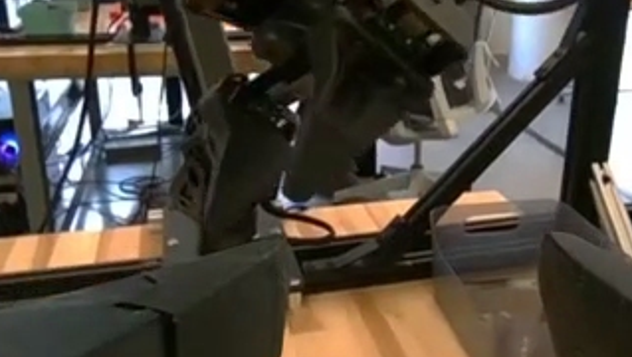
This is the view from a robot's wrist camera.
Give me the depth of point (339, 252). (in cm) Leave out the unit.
65.5
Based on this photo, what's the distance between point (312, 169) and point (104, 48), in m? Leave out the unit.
1.590
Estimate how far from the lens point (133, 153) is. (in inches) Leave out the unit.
118.0
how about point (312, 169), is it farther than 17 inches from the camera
Nope.
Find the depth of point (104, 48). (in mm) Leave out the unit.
1729
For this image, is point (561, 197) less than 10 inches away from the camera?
Nope.
